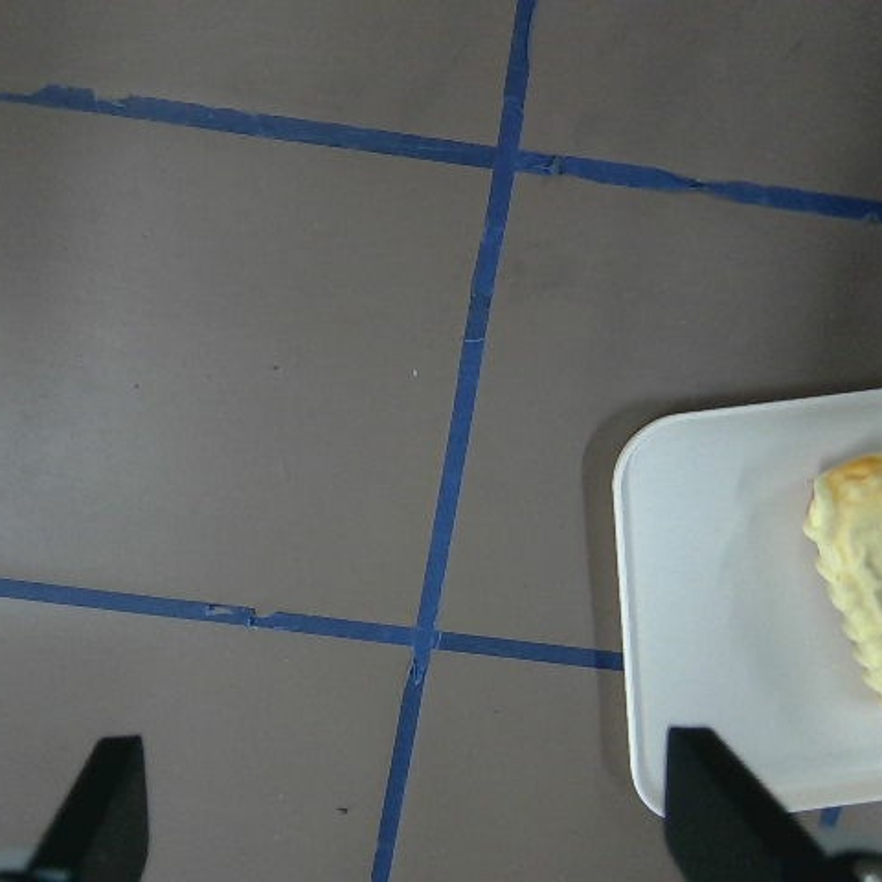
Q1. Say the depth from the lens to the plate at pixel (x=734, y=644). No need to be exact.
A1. Approx. 0.44 metres

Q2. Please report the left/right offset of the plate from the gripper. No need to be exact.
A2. Right: 0.19 metres

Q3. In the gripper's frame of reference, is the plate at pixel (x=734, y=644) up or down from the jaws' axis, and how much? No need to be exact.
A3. Down: 0.08 metres

